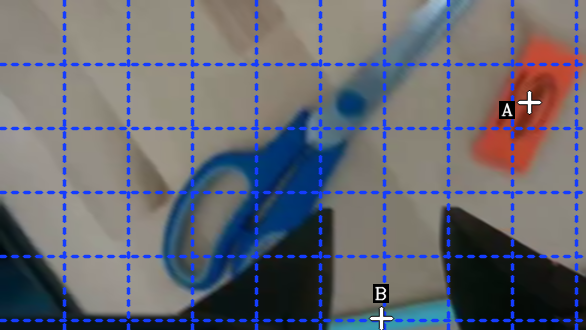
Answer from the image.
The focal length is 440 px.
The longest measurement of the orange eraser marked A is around 2 in.
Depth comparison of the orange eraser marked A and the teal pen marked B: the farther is the teal pen.
